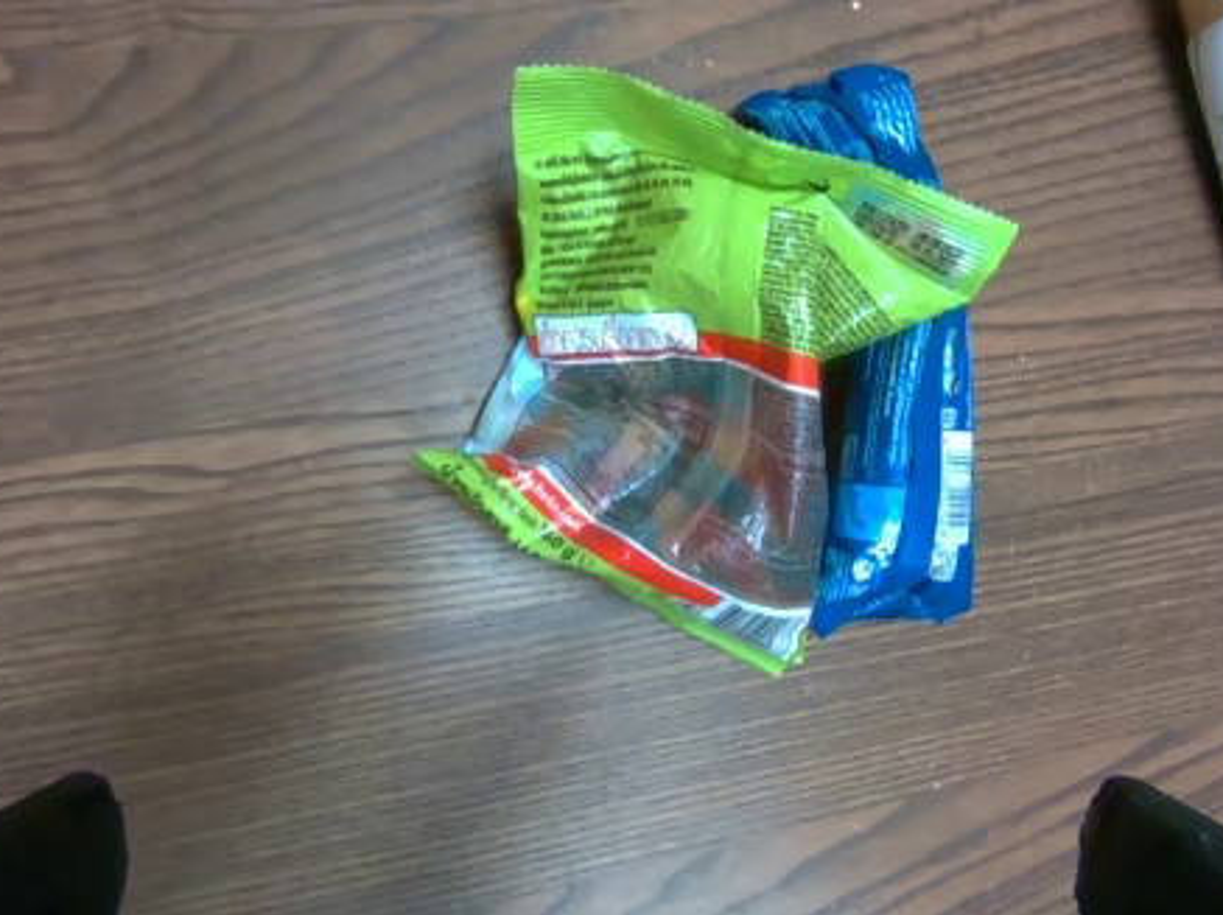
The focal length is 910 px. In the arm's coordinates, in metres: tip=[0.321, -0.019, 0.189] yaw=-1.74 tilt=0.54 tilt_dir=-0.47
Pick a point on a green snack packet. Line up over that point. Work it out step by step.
Green snack packet: at (737, 253)
Going straight down, the gripper lands at: (476, 644)
Gap right in the picture ≈ 0.064 m
Gap up in the picture ≈ 0.111 m
Picture right, in the arm's axes = (cos(yaw), sin(yaw)) = (cos(-1.74), sin(-1.74)) = (-0.168, -0.986)
Picture up, in the arm's axes = (-sin(yaw), cos(yaw)) = (0.986, -0.168)
Move = gap right × picture right + gap up × picture up = 0.064 × (-0.168, -0.986) + 0.111 × (0.986, -0.168) = (0.099, -0.082) m
New position = tip + move = (0.321, -0.019) + (0.099, -0.082) = (0.420, -0.101) m
Length of the move = √(0.099² + (-0.082)²) = 0.129 m
Lined up to begin with (within 0.02 m)? 0.129 ≥ 0.02, so no
